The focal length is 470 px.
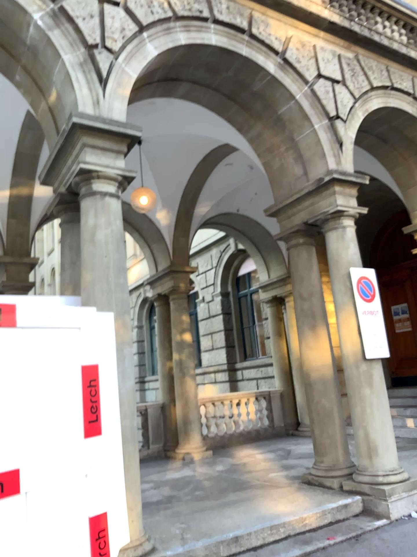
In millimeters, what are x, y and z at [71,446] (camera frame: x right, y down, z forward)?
(-905, 1153, 3107)

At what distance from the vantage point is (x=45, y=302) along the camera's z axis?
10.4ft

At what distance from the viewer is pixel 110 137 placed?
13.1 feet

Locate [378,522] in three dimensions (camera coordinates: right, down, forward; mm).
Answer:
(1644, 2404, 4500)

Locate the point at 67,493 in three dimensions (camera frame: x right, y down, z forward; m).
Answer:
(-0.90, 1.42, 3.00)

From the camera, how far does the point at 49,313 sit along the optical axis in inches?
125

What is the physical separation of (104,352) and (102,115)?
2.05m

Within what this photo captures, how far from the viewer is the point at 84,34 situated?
414 cm

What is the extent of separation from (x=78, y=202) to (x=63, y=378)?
1.53 meters

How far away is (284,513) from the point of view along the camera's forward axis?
4422 millimetres

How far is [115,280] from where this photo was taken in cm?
381

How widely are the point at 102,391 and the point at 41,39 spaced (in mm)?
3158

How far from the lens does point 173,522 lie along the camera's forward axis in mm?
4258

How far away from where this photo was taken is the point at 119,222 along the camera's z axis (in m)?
3.95

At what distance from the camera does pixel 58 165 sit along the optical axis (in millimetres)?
4516

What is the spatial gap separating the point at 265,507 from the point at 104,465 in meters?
2.06

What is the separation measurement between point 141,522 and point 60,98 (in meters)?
4.06
